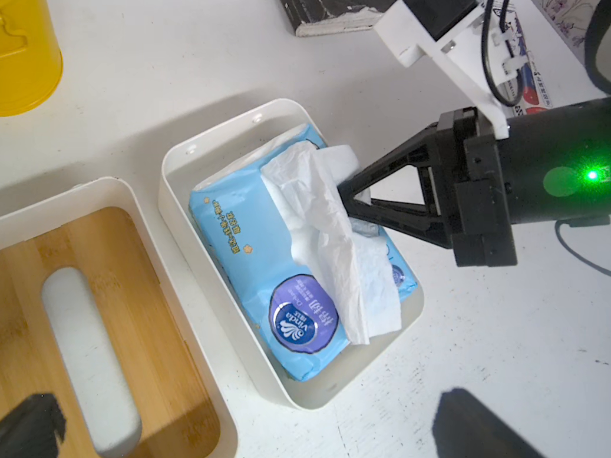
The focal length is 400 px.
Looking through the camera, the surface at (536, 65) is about 54.3 cm away.
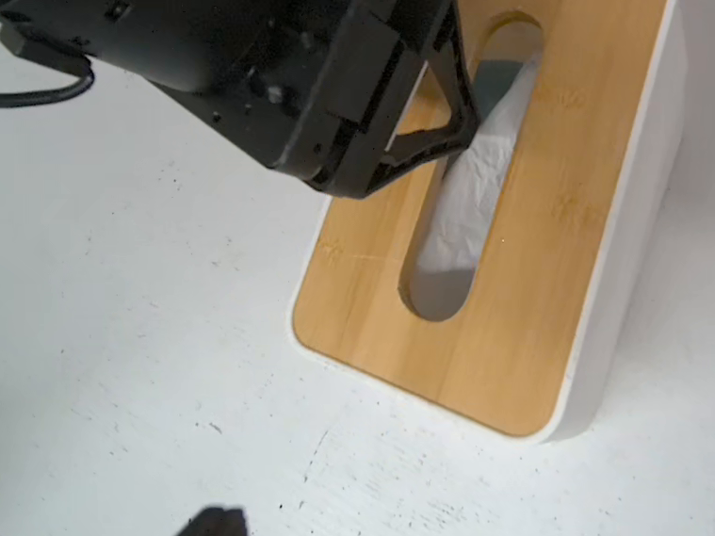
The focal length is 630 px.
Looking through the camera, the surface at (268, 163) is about 16.9 cm away.
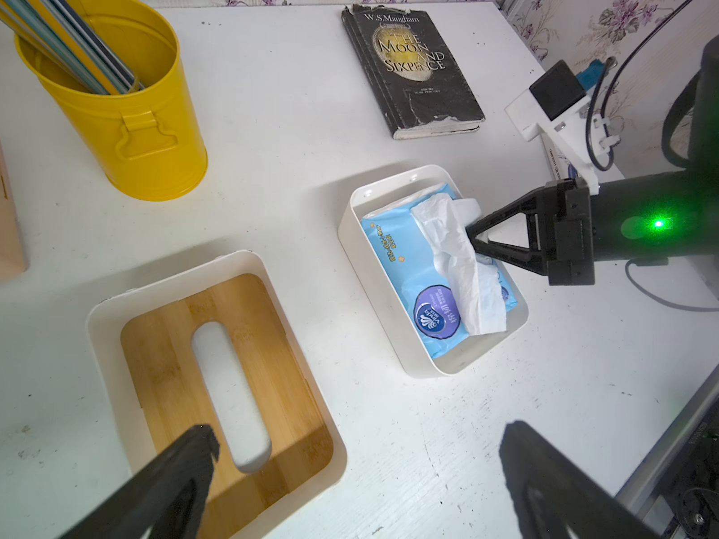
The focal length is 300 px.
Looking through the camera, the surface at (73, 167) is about 28.0 cm away.
